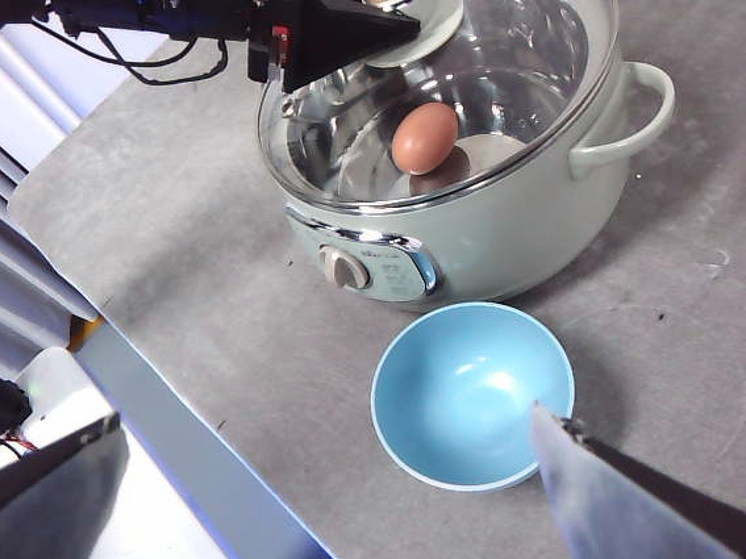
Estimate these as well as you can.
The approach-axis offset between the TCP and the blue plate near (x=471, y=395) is 23.6 centimetres.
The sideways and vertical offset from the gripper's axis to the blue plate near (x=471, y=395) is 9.2 centimetres right and 12.3 centimetres down.
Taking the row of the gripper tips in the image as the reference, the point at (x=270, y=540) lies below it.
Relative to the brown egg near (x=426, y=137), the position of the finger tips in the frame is lower.
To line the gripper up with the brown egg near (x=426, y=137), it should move 6.7 centimetres right and 3.6 centimetres up.
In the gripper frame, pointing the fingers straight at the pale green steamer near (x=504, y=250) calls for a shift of 10.3 centimetres right and 2.2 centimetres down.
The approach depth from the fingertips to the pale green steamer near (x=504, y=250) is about 23.5 centimetres.
